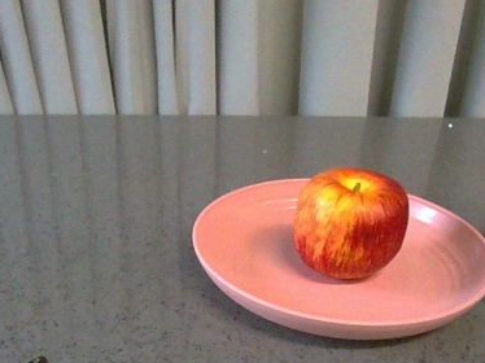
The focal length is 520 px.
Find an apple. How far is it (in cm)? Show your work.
Location: (349, 222)
Edges: (295, 211), (404, 236)
Size in pixels = √((404 - 295)² + (236 - 211)²) = 112 px
Physical size ≈ 6.8 cm
Depth = focal length · physical size / size in pixels = 520 · 6.8 / 112 = 31.6 cm
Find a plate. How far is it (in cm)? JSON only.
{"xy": [253, 262], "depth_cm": 35.3}
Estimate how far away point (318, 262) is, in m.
0.322
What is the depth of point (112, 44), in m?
0.668
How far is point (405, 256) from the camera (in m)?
0.361
